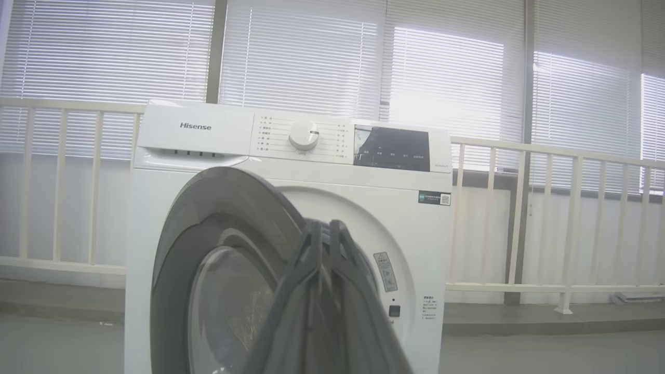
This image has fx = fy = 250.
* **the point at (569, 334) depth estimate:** 1.38 metres
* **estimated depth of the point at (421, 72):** 1.64 metres
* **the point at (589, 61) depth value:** 1.71 metres
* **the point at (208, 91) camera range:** 1.54 metres
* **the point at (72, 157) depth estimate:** 1.28 metres
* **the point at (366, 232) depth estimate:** 0.50 metres
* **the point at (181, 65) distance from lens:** 1.53 metres
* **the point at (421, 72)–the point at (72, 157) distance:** 2.06 metres
